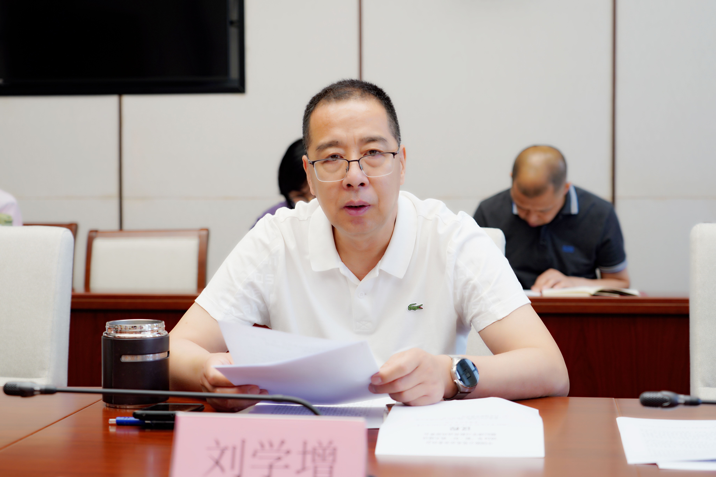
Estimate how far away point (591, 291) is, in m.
3.72
